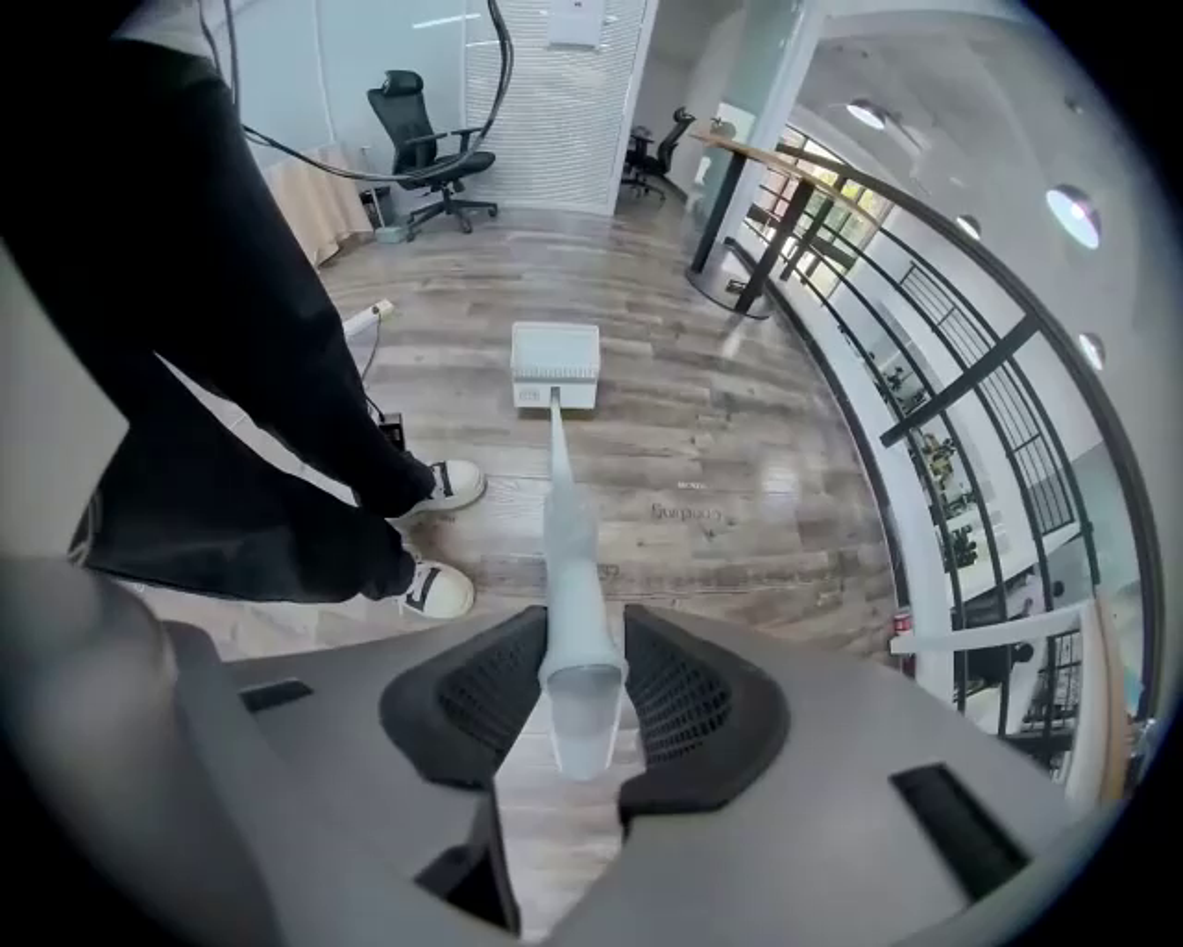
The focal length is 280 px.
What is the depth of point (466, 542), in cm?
60.9
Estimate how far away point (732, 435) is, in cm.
86.3
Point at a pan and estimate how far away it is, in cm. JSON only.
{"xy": [557, 365], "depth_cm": 70.5}
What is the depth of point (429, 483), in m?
0.567
